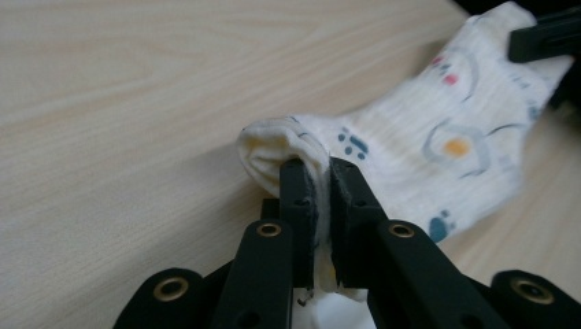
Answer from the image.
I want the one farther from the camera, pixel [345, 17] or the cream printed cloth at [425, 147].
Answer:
pixel [345, 17]
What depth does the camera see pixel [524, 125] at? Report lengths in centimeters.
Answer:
approximately 20.2 cm
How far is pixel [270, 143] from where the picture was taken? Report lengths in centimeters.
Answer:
approximately 11.0 cm
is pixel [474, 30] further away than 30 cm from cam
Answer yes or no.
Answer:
no
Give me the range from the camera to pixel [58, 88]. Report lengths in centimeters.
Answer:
approximately 12.9 cm
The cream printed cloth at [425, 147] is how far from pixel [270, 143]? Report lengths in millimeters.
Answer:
approximately 101 mm
